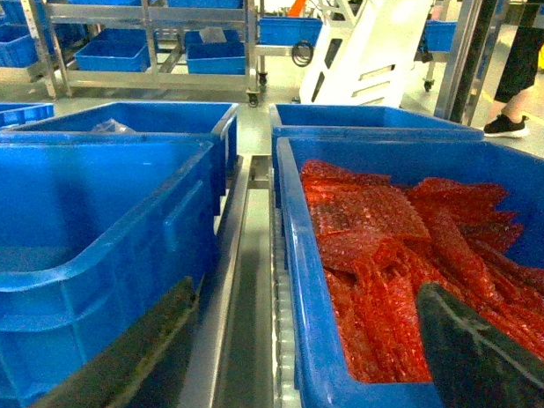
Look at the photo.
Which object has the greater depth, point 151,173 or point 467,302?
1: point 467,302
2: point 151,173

2: point 151,173

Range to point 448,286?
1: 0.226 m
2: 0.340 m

2: 0.340 m

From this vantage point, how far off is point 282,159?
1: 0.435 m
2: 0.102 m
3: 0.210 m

1: 0.435 m

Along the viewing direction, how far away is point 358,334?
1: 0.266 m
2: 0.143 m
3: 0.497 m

1: 0.266 m

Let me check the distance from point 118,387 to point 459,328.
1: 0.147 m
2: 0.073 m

2: 0.073 m

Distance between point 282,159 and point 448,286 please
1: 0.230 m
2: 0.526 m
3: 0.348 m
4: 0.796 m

1: 0.230 m

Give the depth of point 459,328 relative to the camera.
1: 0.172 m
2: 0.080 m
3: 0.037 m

2: 0.080 m

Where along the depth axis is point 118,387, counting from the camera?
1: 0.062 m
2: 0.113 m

1: 0.062 m

